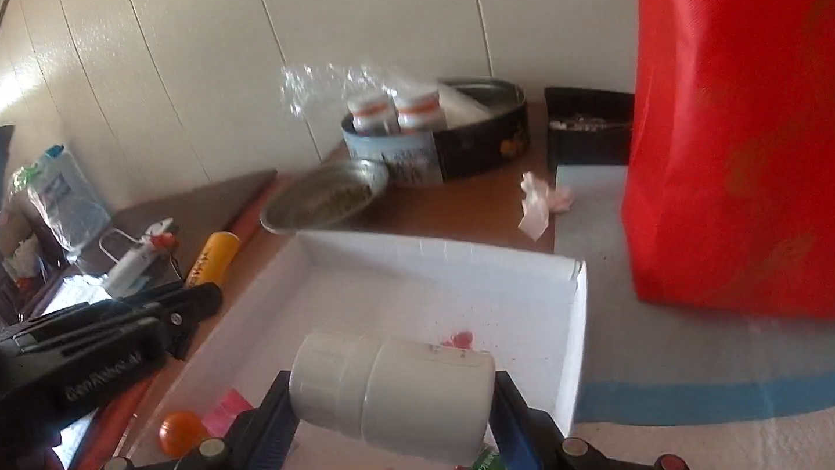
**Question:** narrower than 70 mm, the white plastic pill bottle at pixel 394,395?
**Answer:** yes

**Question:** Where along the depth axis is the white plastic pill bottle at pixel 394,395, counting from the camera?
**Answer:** around 94 mm

